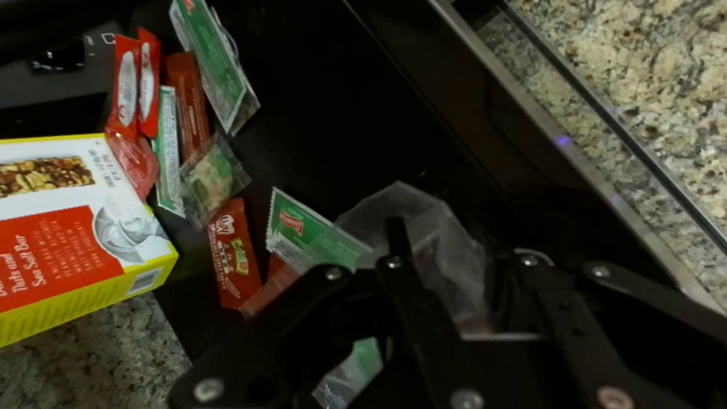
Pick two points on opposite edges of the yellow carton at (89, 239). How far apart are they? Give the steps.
Physical span ≈ 14.9 cm
Endpoints: (89, 134), (89, 312)
Span in the image = 312 - 134 = 178 px
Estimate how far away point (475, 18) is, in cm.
33.4
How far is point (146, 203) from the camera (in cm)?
35.0
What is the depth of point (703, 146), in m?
0.37
